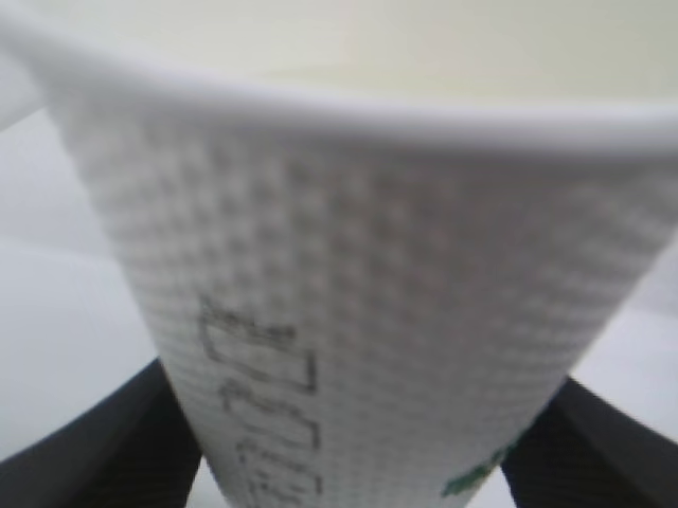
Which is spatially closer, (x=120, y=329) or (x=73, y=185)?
(x=120, y=329)

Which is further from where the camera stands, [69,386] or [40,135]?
[40,135]

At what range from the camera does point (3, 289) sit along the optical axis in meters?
0.32

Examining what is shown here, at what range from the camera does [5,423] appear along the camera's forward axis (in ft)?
0.81

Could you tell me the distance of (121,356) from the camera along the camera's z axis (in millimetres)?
282

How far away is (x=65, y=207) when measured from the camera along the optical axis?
0.39 metres

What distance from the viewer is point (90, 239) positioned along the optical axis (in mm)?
359

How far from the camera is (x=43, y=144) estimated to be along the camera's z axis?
1.497 ft

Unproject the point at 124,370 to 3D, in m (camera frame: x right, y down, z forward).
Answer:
(-0.112, 0.070, 0.273)

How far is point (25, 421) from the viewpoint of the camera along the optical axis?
0.25 meters

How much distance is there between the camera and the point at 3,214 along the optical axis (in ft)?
1.24

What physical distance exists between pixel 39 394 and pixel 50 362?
0.065ft

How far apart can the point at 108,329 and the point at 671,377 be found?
30.8 cm

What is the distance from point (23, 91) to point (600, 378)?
1.810 feet

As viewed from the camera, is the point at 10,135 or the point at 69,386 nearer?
the point at 69,386

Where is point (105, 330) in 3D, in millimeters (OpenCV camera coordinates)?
(-132, 53, 296)

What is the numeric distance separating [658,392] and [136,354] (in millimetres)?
276
